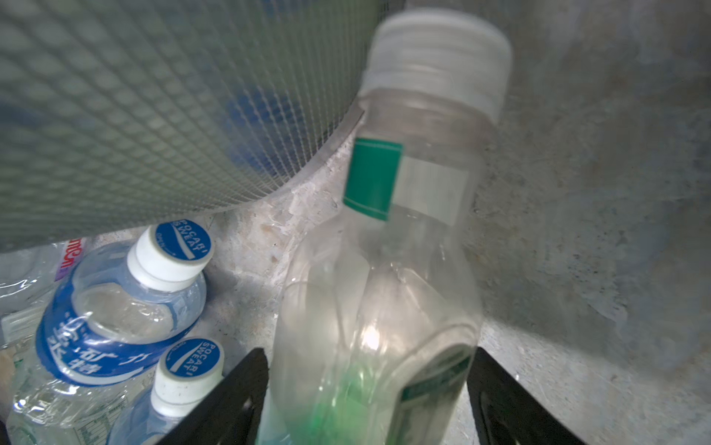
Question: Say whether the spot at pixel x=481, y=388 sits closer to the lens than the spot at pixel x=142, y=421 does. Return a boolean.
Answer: true

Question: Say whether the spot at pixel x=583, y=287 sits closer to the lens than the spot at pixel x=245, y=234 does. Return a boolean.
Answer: true

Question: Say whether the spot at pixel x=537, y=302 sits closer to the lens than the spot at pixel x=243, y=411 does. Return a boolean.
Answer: false

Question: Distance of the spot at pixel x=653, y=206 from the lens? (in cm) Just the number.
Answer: 8.9

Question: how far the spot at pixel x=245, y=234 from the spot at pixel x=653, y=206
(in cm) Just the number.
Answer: 18.8

